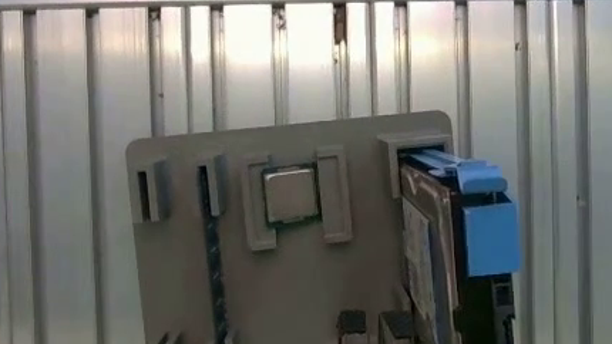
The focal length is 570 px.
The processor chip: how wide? Roughly 1.2 in
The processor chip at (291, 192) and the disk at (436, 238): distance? Roughly 5.1 in
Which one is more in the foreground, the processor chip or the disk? The disk
